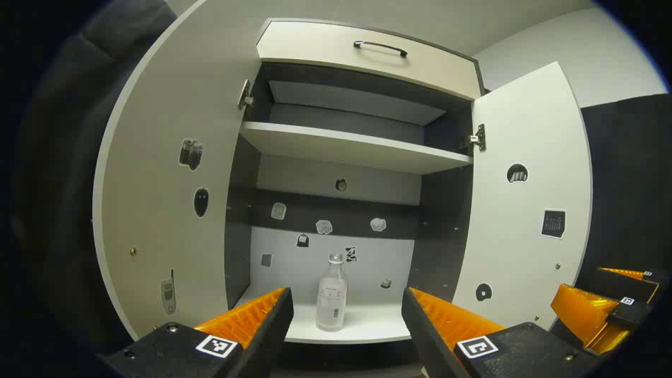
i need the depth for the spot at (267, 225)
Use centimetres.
Around 61.1 cm
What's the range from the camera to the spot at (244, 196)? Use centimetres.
Around 51.3 cm
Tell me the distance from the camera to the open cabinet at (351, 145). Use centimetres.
Around 44.7 cm
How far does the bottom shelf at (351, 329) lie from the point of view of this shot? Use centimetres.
Around 40.8 cm
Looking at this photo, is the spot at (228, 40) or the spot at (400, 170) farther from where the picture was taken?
The spot at (400, 170)
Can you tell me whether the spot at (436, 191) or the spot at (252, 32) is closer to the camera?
The spot at (252, 32)
